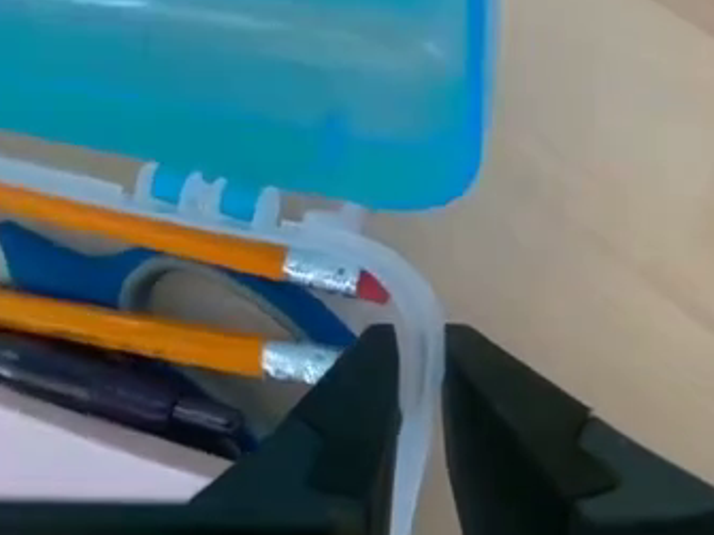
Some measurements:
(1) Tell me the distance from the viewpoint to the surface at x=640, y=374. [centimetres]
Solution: Roughly 13.6 cm.
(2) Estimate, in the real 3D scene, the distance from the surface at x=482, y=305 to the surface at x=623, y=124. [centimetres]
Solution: Around 4.6 cm.
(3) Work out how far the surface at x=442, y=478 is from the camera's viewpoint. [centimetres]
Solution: It's 14.4 cm away.
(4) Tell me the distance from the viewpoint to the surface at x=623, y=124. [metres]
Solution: The surface at x=623, y=124 sits about 0.137 m away.
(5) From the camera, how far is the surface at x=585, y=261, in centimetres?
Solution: The surface at x=585, y=261 sits about 13.9 cm away.
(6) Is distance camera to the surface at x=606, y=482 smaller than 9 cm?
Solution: yes
